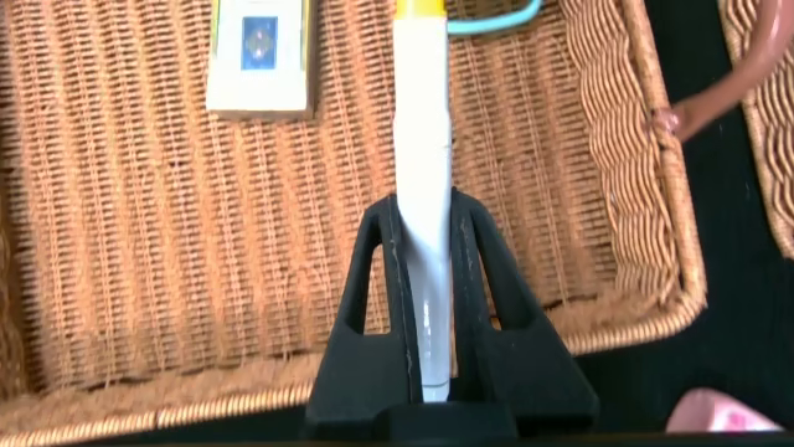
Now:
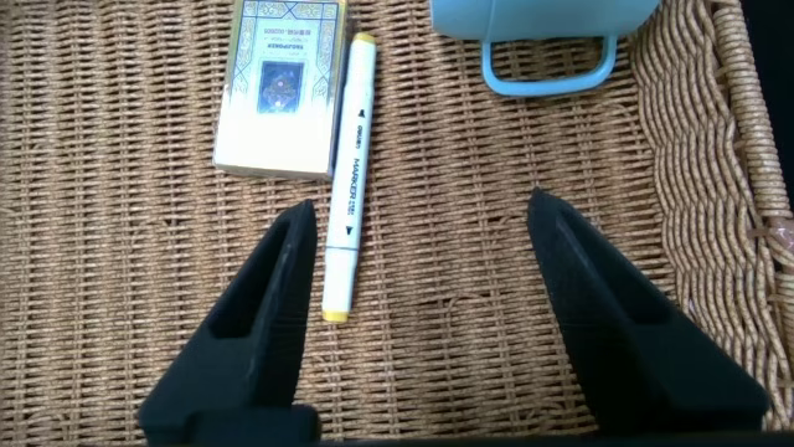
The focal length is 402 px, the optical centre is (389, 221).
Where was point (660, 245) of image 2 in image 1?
[588, 152]
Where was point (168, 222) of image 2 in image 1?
[171, 165]
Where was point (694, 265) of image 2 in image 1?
[611, 162]
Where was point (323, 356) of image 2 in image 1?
[314, 265]
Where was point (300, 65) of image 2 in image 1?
[275, 17]
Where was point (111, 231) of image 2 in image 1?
[122, 176]
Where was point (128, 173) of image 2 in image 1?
[132, 125]
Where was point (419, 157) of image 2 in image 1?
[384, 92]
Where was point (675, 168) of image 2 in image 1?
[594, 83]
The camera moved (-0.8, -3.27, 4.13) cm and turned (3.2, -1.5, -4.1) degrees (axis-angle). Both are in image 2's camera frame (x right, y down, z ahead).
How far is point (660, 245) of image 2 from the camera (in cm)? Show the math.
Same point in image 1: (588, 152)
Lens distortion: small
Corrected for the turn = (588, 152) rotated by (-3.2, 1.5, 4.1) degrees = (603, 189)
Disparity in x = 603 − 660 = -57 px
Pixels from centre = 603 − 389 = 214 px
Depth = (focal length × move right − pixels from centre × move ahead) / disparity = (402 × (-0.8) − 214 × 4.13) / (-57) = (-321.6 − 883.82) / (-57) = -1205.42 / (-57) = 21.1 cm
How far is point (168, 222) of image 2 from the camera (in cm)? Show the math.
Same point in image 1: (171, 165)
Lens distortion: small
Corrected for the turn = (171, 165) rotated by (-3.2, 1.5, 4.1) degrees = (190, 174)
Disparity in y = 174 − 222 = -48 px
Pixels from centre = 174 − 221 = -47 px
Depth = (focal length × move down − pixels from centre × move ahead) / disparity = (402 × (-3.27) − (-47) × 4.13) / (-48) = (-1314.54 − (-194.11)) / (-48) = -1120.43 / (-48) = 23.3 cm
